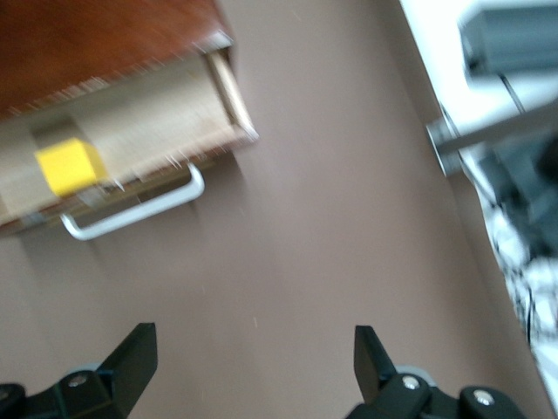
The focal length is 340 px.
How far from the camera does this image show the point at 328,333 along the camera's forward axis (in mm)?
589

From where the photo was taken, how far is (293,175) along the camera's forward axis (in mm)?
586

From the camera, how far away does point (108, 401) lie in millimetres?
95

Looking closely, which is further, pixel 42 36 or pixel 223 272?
pixel 223 272

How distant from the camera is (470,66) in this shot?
1.784ft

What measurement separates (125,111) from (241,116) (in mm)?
154

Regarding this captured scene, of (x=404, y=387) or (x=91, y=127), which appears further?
(x=91, y=127)

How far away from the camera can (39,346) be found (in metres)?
0.529

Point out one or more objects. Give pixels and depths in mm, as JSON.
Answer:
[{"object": "block", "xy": [69, 166], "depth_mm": 378}]

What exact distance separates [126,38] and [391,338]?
600mm

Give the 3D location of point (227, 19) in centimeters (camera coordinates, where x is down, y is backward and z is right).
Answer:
(-32.8, -57.5, -9.1)

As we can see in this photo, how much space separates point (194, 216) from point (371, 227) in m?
0.309

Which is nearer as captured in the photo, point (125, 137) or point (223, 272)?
point (125, 137)

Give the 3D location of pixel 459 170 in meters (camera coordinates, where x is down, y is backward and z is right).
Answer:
(-0.075, -0.624, 0.331)

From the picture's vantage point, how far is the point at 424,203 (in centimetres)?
61.7

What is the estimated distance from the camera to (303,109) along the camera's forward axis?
23.23 inches

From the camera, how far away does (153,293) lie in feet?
1.811

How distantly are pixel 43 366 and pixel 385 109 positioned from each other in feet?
2.348
